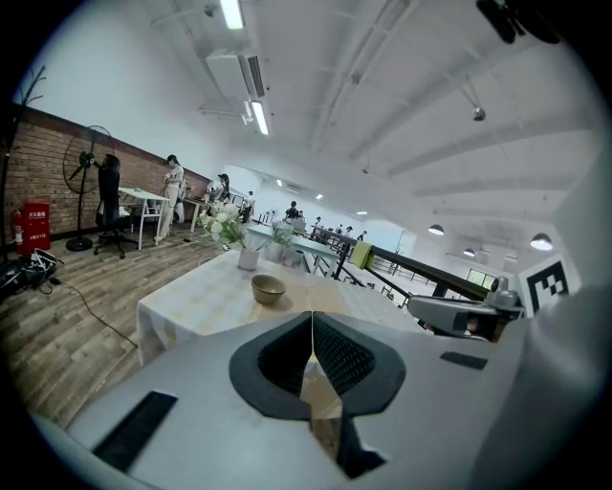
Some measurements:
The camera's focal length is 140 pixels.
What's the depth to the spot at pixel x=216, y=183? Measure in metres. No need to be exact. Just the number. 3.6
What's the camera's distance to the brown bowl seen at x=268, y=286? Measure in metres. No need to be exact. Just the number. 0.5
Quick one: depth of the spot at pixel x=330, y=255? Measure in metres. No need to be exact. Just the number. 1.7
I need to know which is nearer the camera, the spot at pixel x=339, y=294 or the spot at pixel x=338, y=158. spot at pixel x=339, y=294
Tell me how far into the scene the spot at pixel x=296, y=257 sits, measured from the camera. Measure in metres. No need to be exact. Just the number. 3.7
